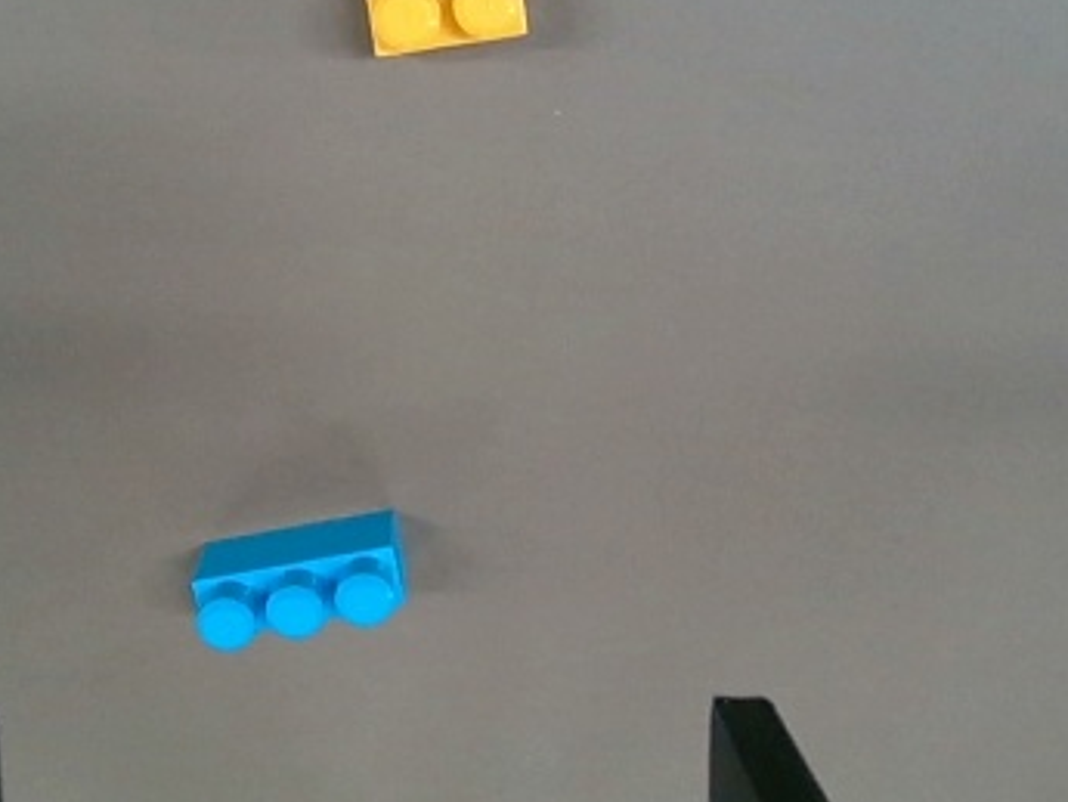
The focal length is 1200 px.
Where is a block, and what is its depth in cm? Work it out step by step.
Pixel: (292, 580)
Edges: (196, 601), (403, 564)
Apparent size = √((403 − 196)² + (601 − 564)²) = 210 px
Physical size ≈ 9.5 cm
Distance from the camera = focal length × physical size / apparent size = 1200 × 9.5 / 210 = 54.3 cm
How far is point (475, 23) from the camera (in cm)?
47.0
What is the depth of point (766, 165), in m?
0.54
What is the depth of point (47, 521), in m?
0.58
